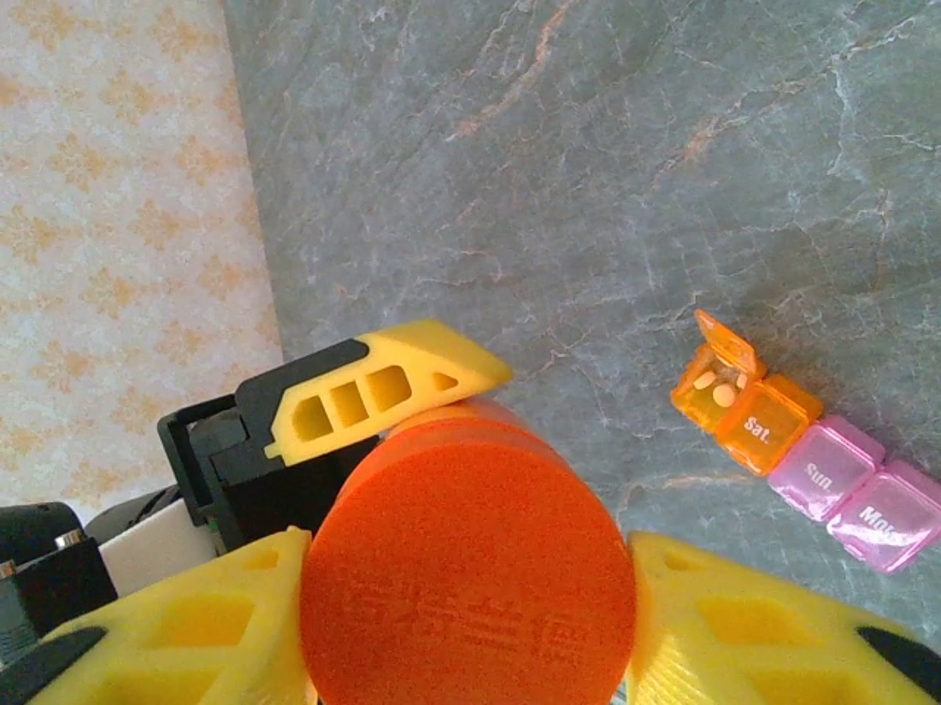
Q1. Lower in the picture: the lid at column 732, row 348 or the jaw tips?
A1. the jaw tips

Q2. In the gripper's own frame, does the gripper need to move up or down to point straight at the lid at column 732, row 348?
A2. down

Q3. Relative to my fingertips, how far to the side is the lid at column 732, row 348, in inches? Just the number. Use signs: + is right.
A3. 4.2

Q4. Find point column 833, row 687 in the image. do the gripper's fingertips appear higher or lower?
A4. higher

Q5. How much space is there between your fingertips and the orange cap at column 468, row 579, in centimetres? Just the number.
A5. 1.5

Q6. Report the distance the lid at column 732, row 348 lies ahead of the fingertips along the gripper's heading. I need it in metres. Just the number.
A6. 0.147

